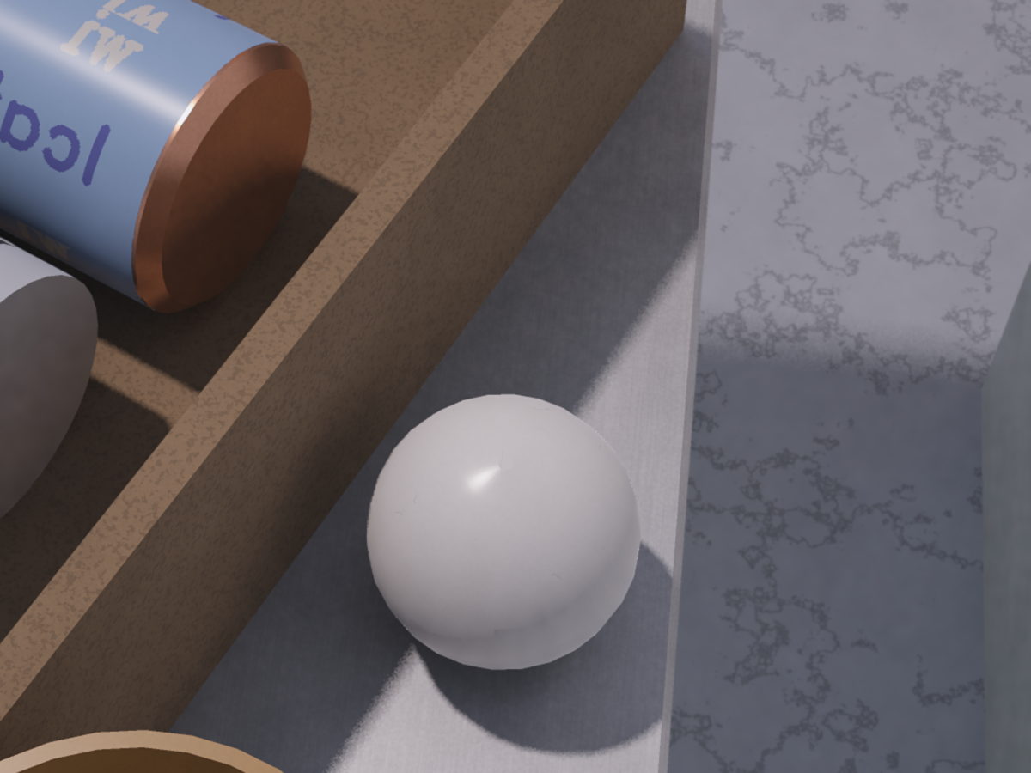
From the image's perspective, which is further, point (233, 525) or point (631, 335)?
point (631, 335)

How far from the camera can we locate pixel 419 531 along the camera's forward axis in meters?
0.423

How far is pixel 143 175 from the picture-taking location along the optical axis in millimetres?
452

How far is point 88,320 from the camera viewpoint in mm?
466

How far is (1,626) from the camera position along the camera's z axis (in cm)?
46.0

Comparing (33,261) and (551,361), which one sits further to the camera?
(551,361)

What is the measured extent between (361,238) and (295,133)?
0.076 meters

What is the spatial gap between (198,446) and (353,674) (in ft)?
0.264

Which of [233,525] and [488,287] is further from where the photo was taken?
[488,287]

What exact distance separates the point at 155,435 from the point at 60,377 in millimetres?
29

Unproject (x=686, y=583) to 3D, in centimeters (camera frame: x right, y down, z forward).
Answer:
(11.3, 13.0, 141.9)

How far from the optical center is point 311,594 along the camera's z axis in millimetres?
469

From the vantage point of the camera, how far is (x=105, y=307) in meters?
0.504

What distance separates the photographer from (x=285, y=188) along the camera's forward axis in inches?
19.87

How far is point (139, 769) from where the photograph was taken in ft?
1.187

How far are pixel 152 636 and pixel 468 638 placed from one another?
0.062 metres

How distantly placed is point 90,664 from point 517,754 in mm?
99

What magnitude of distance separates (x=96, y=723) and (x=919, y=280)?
120.5 centimetres

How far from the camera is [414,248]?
45.0cm

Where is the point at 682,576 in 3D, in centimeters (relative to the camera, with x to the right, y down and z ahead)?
(11.0, 12.6, 142.1)

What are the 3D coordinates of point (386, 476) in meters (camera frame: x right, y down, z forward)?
(-0.026, 0.018, 0.436)
